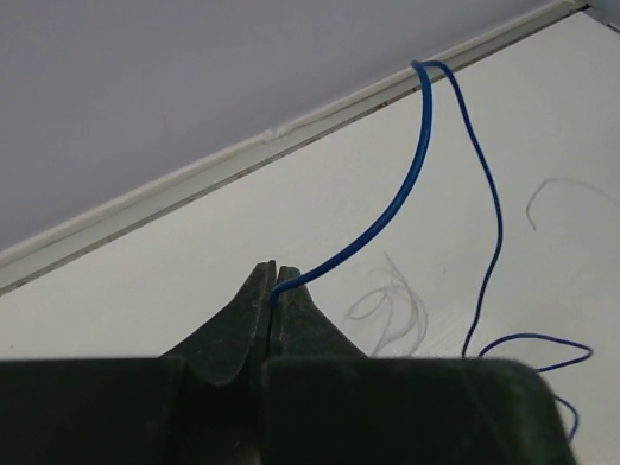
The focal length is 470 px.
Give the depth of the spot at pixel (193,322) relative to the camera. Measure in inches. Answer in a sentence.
The range from the camera to the spot at pixel (193,322) is 15.3in.
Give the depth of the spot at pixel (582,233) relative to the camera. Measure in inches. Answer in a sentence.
The range from the camera to the spot at pixel (582,233) is 18.0in.
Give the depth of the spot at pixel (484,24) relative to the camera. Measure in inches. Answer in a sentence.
The range from the camera to the spot at pixel (484,24) is 24.1in.
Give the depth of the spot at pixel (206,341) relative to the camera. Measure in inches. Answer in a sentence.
The range from the camera to the spot at pixel (206,341) is 3.4in.
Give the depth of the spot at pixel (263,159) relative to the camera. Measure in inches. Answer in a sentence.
The range from the camera to the spot at pixel (263,159) is 19.3in.
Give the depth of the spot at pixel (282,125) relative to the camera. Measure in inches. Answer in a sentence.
The range from the camera to the spot at pixel (282,125) is 20.3in.
